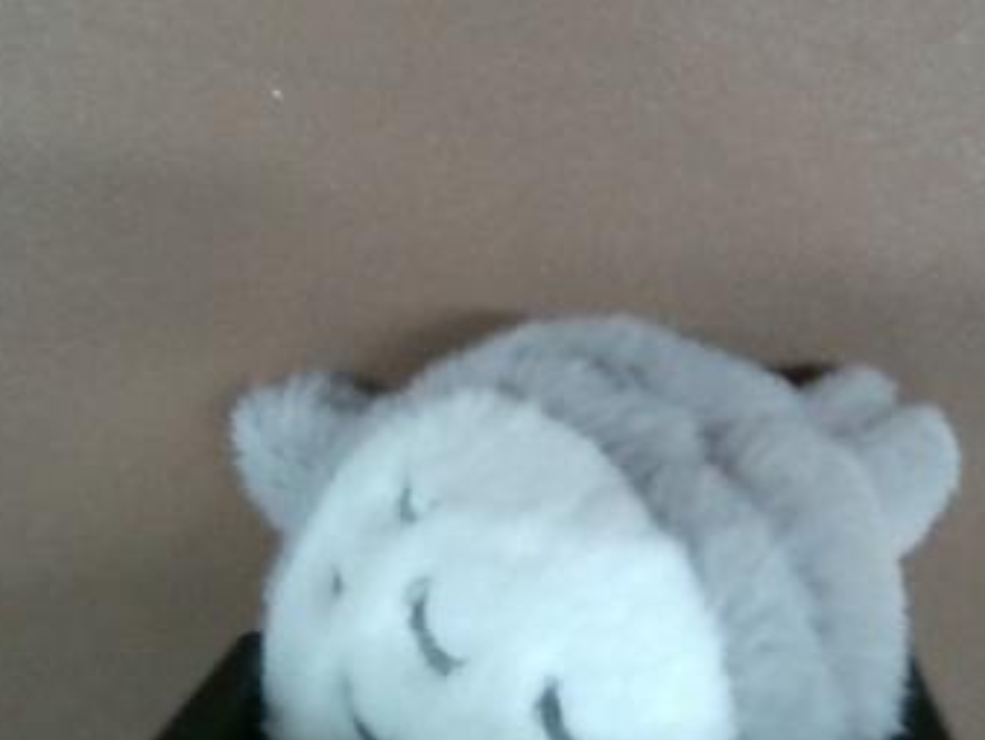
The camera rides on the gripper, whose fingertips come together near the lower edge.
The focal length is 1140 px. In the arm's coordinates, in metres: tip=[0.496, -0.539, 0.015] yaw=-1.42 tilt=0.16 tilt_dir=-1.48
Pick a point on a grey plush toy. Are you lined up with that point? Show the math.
Grey plush toy: at (577, 685)
Going straight down, the gripper lands at: (572, 719)
Offset right in the image ≈ -0.004 m
Offset up in the image ≈ 0.028 m
Image right, in the arm's axes = (cos(yaw), sin(yaw)) = (cos(-1.42), sin(-1.42)) = (0.150, -0.989)
Image up, in the arm's axes = (-sin(yaw), cos(yaw)) = (0.989, 0.150)
Move = offset right × image right + offset up × image up = -0.004 × (0.150, -0.989) + 0.028 × (0.989, 0.150) = (0.027, 0.008) m
Target = tip + move = (0.496, -0.539) + (0.027, 0.008) = (0.523, -0.531) m
Distance to move = √(0.027² + 0.008²) = 0.028 m
Lined up (within 0.02 m)? 0.028 ≥ 0.02, so no
